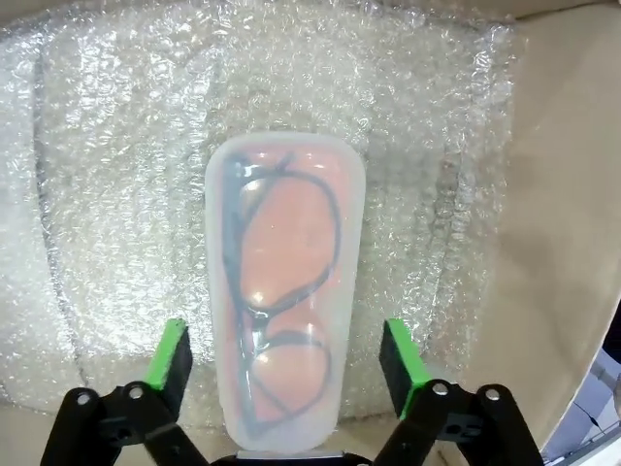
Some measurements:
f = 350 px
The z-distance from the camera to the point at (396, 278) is 6.7 inches.
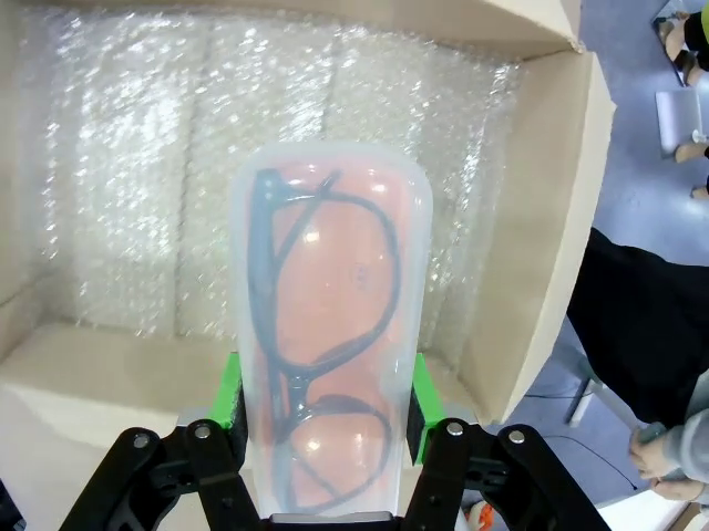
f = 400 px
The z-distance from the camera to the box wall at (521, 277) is 9.7 inches.
